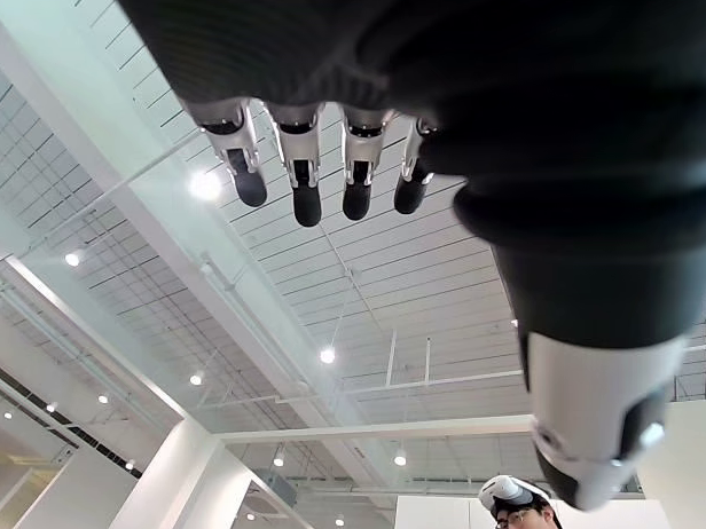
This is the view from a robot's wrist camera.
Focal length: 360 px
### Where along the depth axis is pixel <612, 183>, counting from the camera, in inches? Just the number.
2.3

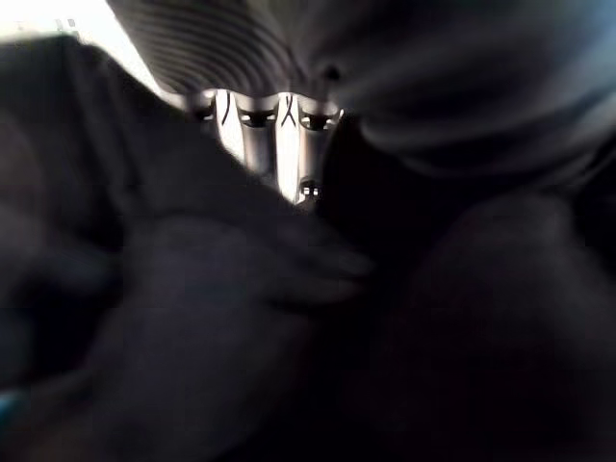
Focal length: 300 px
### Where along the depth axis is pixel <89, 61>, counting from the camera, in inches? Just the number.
3.2

